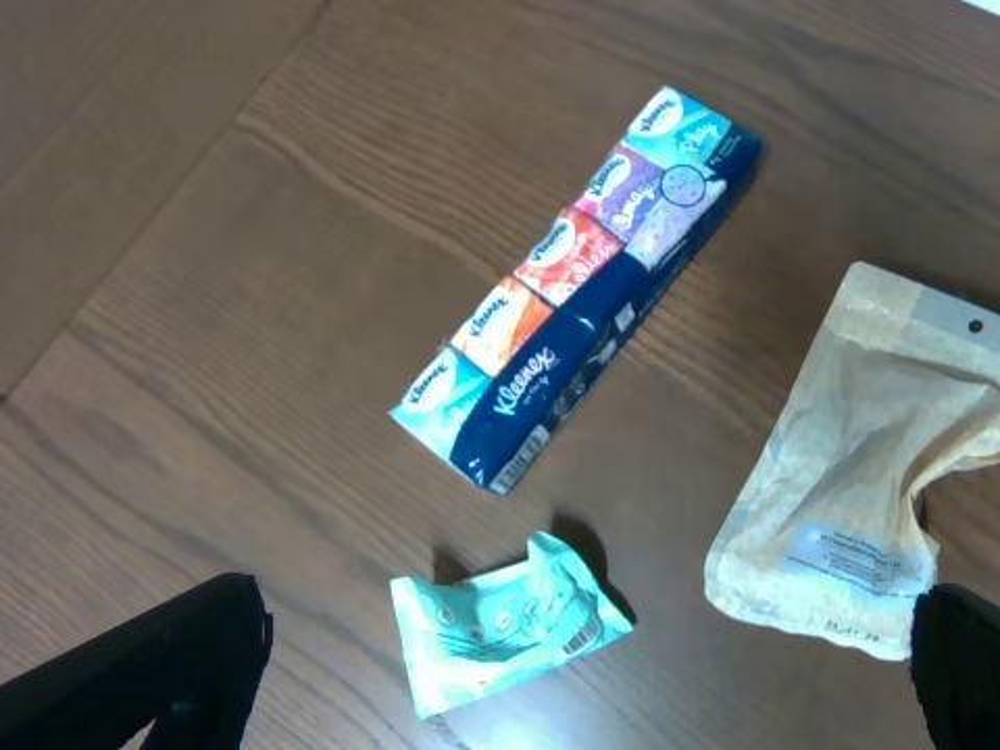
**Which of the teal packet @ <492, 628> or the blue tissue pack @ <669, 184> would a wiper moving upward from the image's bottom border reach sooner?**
the teal packet

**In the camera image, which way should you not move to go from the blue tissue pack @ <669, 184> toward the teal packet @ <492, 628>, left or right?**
right

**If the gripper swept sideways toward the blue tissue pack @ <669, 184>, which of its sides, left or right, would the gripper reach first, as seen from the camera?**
left

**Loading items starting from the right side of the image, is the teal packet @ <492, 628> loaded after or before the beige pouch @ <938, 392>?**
after

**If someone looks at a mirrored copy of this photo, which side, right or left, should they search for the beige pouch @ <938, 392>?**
left

